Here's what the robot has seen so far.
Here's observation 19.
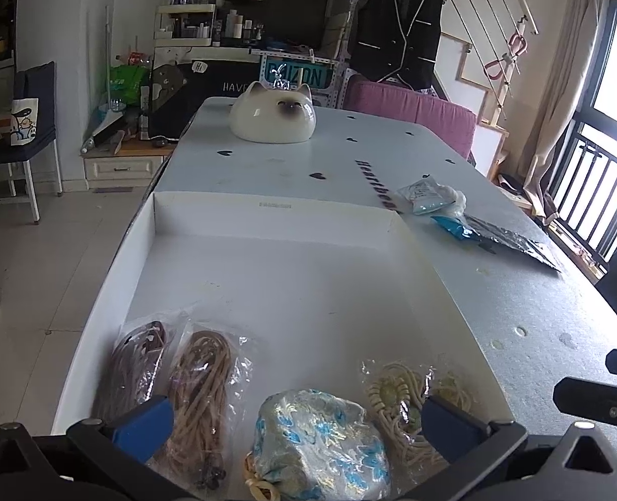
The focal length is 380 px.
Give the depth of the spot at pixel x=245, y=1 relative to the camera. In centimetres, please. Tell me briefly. Roughly 176.1 cm.
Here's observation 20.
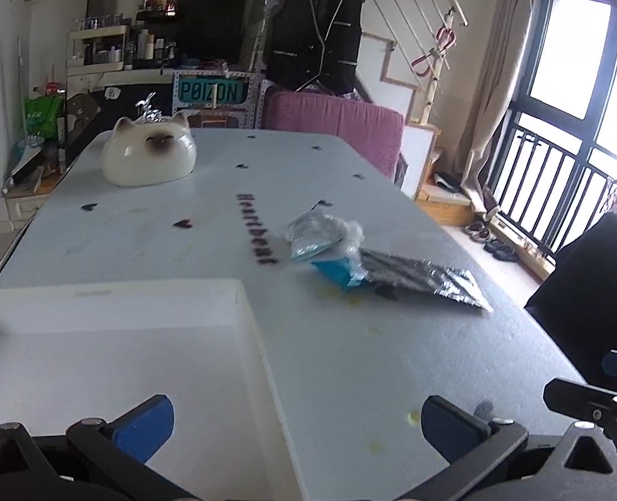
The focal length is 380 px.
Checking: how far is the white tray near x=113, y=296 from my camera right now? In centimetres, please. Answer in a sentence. It's roughly 29.5 cm from the lens.
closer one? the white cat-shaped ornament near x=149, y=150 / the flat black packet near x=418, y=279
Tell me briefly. Closer: the flat black packet
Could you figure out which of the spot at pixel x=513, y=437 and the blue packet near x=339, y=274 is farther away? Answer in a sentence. The farther one is the blue packet near x=339, y=274.
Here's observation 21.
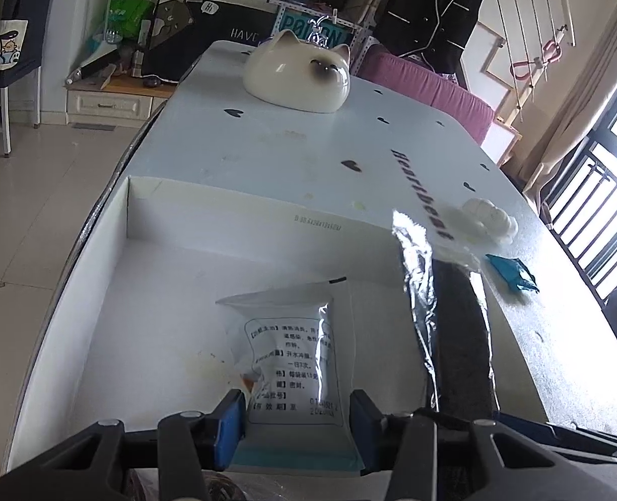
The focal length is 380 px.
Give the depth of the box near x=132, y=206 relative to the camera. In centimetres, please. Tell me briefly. 22.5 cm.
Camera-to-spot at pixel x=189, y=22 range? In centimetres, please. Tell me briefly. 156.6 cm from the camera.
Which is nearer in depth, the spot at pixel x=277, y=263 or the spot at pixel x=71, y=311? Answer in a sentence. That would be the spot at pixel x=71, y=311.
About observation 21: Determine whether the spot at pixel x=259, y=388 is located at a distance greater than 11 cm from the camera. yes
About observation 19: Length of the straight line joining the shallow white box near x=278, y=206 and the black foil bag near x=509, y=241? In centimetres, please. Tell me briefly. 37.4 cm or so.
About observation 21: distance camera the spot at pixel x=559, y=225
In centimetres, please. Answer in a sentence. It's about 247.1 cm away.
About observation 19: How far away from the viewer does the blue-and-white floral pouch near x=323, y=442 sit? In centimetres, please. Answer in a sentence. The camera is 17.4 cm from the blue-and-white floral pouch near x=323, y=442.
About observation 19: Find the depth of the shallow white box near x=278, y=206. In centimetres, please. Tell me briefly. 39.6 cm or so.
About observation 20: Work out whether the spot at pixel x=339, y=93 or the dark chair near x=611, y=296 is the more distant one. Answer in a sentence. The spot at pixel x=339, y=93 is deeper.
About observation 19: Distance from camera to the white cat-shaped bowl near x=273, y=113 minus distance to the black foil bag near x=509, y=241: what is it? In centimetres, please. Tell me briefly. By about 15.3 cm.
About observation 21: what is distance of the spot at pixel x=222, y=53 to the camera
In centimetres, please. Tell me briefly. 71.8 cm or so.
